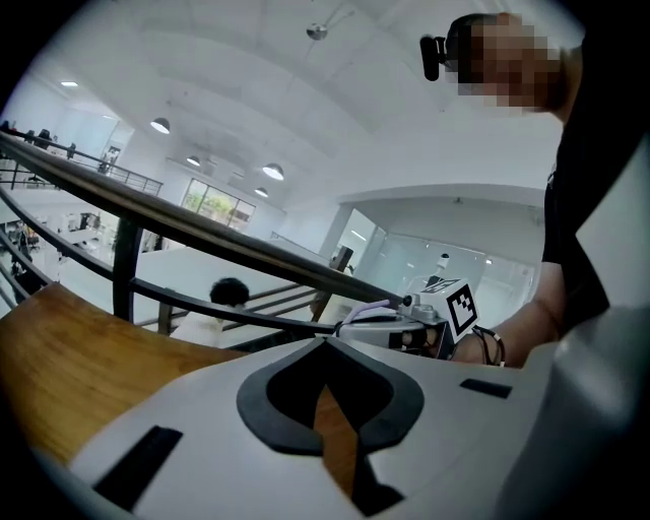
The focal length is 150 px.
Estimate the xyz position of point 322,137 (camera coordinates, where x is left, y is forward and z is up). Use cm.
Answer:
(6.0, 316.7, 303.9)

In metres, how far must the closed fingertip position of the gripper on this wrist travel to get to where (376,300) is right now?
0.626

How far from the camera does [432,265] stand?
294.4 centimetres

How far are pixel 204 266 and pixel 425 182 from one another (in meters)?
2.704

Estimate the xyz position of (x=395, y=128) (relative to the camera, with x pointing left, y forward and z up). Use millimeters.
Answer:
(-1211, 2006, 2284)

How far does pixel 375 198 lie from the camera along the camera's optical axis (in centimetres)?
229.6

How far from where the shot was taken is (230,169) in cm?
494.2

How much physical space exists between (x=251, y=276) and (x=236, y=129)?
16.103ft

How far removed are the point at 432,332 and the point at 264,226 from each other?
7112mm

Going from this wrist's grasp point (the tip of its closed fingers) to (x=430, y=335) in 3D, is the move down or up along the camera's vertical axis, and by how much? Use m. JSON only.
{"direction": "down", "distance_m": 0.038}

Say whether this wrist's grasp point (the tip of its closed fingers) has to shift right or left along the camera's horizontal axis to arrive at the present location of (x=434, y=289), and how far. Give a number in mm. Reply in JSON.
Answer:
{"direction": "right", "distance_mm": 150}

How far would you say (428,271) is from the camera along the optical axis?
2974mm

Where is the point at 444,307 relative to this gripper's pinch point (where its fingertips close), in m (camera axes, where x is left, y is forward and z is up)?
(-0.139, 0.048, -0.003)

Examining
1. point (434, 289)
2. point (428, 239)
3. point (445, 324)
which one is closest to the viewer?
point (445, 324)

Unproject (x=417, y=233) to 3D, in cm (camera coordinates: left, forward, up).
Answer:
(-224.7, 335.3, 68.5)

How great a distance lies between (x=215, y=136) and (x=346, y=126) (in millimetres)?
4860

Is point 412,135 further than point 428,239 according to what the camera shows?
No

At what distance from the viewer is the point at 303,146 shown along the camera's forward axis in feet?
11.964

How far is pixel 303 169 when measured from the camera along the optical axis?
4.672m

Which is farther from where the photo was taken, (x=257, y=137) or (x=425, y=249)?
(x=257, y=137)

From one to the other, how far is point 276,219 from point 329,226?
13.492ft

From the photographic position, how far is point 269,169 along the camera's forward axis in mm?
3076

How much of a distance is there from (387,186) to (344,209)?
5.176 ft

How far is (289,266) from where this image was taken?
1.401ft

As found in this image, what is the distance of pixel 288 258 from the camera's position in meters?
0.427

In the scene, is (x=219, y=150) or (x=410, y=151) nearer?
(x=410, y=151)

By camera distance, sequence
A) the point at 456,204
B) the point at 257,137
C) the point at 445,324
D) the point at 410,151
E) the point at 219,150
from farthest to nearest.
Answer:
the point at 219,150
the point at 257,137
the point at 456,204
the point at 410,151
the point at 445,324
